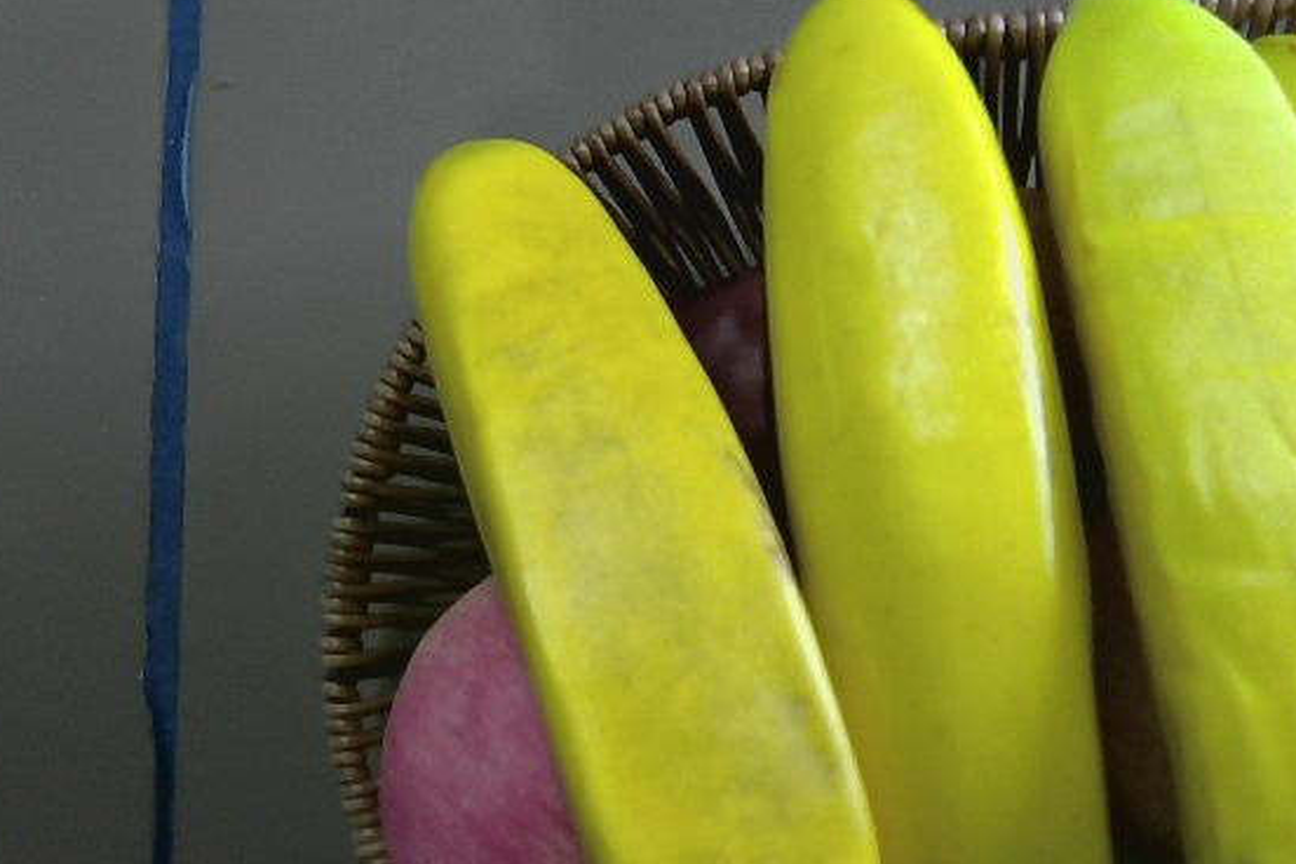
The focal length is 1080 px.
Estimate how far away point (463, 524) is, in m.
0.236
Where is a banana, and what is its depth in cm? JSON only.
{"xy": [714, 792], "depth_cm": 13.1}
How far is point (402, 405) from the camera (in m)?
0.223
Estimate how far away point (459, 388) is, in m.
0.159
